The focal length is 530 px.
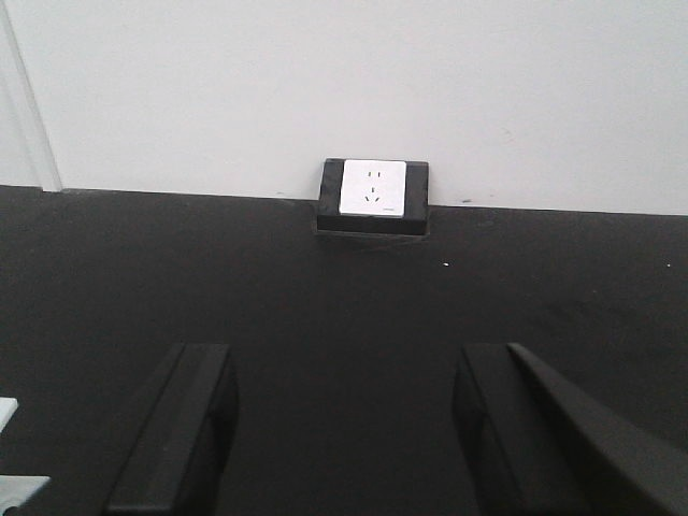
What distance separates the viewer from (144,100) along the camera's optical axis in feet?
2.44

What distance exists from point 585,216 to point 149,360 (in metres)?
0.58

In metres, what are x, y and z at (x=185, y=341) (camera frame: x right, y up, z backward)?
(-0.159, -0.101, -0.534)

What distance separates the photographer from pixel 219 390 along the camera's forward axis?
100 mm

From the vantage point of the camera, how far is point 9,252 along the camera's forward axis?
0.68 metres

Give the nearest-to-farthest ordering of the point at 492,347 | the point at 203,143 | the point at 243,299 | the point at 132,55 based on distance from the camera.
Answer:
1. the point at 492,347
2. the point at 243,299
3. the point at 132,55
4. the point at 203,143

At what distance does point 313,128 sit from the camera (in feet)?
2.40

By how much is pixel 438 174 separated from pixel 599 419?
67.7cm

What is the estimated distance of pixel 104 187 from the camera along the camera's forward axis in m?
0.83

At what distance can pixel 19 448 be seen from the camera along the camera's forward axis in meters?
0.43

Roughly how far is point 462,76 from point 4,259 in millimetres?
617

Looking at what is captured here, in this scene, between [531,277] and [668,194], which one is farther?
[668,194]

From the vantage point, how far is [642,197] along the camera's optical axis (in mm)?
719

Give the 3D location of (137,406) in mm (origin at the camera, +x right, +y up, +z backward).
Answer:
(-35, -29, -91)

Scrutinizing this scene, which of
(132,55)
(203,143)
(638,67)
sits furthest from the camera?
(203,143)

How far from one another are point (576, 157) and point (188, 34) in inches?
20.91

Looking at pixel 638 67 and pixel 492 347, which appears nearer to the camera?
pixel 492 347

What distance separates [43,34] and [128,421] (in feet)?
2.58

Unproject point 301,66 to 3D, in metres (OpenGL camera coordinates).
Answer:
(-0.055, 0.227, -0.689)

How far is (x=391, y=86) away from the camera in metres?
0.69

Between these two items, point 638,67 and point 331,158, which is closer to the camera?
point 638,67

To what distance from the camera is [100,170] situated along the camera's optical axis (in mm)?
811

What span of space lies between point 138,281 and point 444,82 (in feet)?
1.47
